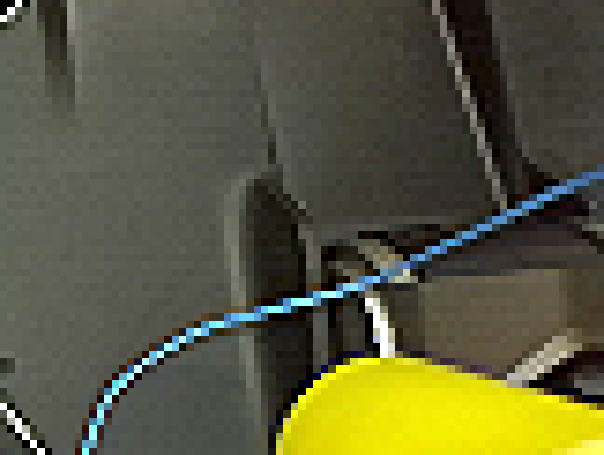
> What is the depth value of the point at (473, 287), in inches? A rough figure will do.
13
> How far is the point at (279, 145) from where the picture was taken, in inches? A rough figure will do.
19
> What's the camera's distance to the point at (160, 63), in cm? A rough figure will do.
43
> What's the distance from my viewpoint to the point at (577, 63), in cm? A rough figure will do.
57
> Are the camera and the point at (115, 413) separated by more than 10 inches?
yes
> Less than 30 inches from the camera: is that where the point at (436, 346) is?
yes
